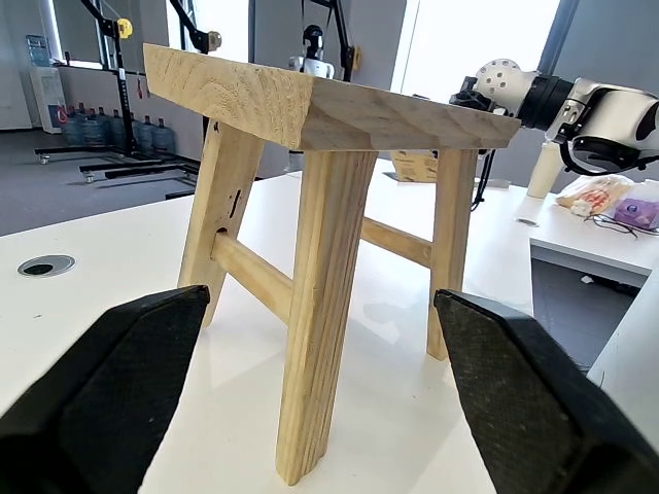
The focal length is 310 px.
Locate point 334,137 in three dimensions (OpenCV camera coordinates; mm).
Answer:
(2, -49, 117)

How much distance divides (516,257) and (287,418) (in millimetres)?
571

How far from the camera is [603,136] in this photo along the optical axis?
0.328 metres

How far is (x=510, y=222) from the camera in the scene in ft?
2.658

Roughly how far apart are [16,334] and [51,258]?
0.486ft

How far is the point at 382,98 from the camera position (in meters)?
0.126

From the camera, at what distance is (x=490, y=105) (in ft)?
1.265

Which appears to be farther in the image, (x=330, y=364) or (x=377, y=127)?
(x=330, y=364)

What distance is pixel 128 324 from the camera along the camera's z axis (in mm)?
62

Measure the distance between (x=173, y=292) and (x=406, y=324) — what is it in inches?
12.51

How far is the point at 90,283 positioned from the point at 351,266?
1.152 ft

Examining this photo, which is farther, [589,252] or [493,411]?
[589,252]

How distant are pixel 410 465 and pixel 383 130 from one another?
220mm

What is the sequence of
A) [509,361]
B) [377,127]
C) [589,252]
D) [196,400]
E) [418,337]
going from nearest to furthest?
[509,361] → [377,127] → [196,400] → [418,337] → [589,252]

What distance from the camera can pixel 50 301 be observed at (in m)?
0.330

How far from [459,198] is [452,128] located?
0.085 metres

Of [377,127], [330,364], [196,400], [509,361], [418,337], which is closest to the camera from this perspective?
[509,361]

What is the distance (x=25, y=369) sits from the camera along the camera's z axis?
255 mm

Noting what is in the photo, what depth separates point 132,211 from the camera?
561 mm

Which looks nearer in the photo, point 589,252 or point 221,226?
point 221,226

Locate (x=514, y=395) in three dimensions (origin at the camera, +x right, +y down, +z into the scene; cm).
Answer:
(3.7, 2.5, 6.2)

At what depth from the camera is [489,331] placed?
6.9cm

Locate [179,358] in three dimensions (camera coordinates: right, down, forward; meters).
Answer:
(-0.042, 0.025, 0.088)
